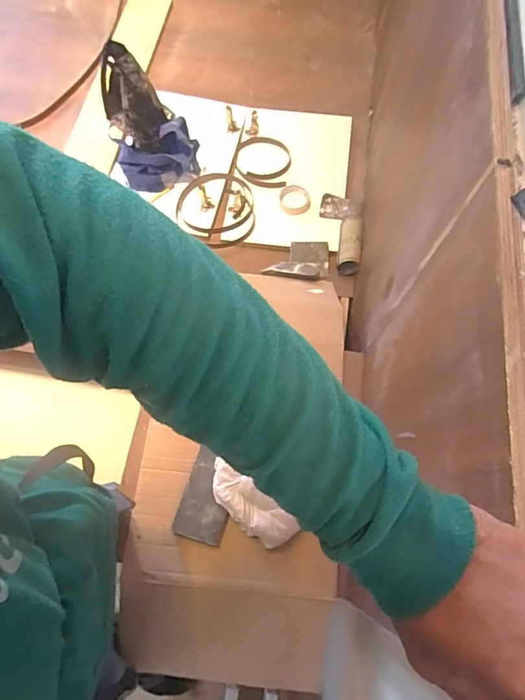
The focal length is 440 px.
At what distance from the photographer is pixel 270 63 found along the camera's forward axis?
1394 mm

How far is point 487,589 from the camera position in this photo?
0.23 m

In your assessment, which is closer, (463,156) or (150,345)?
(150,345)

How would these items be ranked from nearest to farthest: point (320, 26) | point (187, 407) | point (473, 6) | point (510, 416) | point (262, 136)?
point (187, 407) < point (510, 416) < point (473, 6) < point (262, 136) < point (320, 26)

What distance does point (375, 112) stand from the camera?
50.78 inches

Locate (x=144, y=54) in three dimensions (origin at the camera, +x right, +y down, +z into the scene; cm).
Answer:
(-42.5, -106.9, 158.2)

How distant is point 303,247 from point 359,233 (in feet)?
0.49

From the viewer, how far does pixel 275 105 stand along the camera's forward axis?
1340 mm

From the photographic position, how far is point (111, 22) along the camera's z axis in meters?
1.49

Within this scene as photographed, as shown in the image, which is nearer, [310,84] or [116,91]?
[116,91]

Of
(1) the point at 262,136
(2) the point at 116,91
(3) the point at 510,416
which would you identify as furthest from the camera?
(1) the point at 262,136

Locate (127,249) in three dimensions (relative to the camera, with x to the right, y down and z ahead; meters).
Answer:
(-0.057, -0.042, 0.185)

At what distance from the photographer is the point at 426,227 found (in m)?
0.60

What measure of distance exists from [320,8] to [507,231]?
1521mm

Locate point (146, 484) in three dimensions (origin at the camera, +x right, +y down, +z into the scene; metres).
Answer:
(-0.204, 0.236, 0.768)

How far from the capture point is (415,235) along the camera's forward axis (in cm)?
65.0

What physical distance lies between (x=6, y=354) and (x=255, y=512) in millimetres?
1008

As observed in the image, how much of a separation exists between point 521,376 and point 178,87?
58.63 inches

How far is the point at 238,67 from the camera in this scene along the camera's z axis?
1.40 meters

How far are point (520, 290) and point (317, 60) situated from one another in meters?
1.36

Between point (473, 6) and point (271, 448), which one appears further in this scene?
point (473, 6)

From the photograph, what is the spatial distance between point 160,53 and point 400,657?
1.80m

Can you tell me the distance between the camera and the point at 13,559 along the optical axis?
290mm
